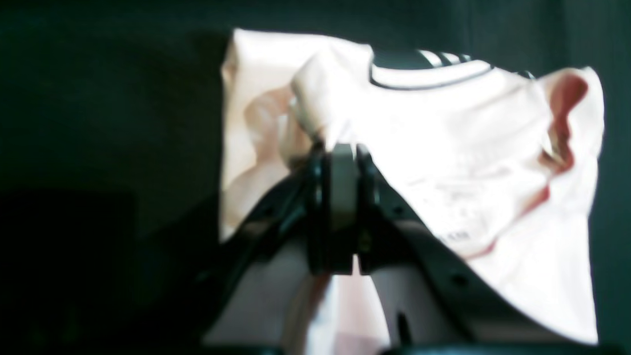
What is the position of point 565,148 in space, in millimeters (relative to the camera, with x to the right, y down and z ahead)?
(139, -16, 162)

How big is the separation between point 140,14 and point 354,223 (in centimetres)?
11.3

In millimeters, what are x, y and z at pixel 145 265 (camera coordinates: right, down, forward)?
(-67, 35, 128)

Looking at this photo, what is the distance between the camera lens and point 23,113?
0.370 feet

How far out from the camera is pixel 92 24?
0.386 feet

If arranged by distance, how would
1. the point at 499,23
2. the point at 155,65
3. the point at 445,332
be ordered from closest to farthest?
the point at 445,332 → the point at 155,65 → the point at 499,23

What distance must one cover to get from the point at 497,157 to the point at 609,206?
0.539 feet

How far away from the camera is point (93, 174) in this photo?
0.397ft

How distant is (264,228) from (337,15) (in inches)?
4.54

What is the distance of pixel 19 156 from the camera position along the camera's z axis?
11.3 cm

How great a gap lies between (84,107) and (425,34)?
160mm

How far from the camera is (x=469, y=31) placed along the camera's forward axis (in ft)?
0.570

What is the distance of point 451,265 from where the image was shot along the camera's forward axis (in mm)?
65

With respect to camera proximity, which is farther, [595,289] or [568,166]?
[595,289]

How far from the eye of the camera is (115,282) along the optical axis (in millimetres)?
125

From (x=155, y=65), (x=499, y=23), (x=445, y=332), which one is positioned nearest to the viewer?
(x=445, y=332)

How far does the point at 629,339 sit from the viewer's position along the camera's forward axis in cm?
25.6

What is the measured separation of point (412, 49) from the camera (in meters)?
0.161

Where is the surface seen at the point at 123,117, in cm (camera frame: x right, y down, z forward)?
(-7.3, -2.3, 12.3)

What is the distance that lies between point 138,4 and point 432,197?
14.8 centimetres

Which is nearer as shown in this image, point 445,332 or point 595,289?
point 445,332

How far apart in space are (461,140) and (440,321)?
11.7 centimetres

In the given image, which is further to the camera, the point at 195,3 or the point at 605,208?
the point at 605,208
